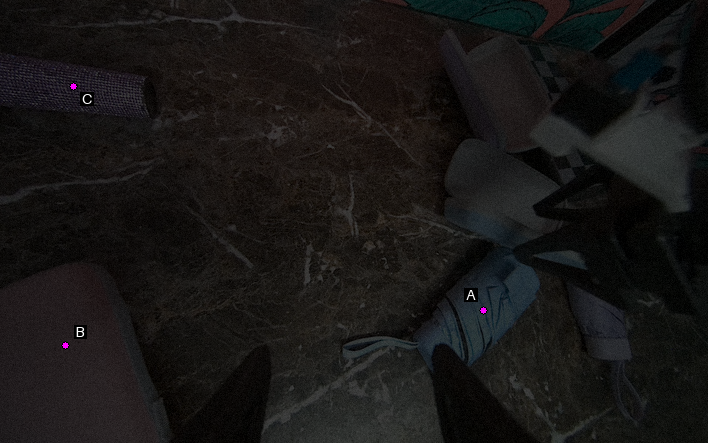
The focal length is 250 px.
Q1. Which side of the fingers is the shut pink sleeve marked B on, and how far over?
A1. 0.180 meters to the left

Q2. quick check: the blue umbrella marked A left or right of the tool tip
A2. Right

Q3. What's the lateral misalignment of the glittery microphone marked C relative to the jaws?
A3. 0.233 meters to the left

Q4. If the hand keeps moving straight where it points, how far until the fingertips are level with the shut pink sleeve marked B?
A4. About 0.044 meters

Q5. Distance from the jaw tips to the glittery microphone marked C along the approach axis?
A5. About 0.172 meters

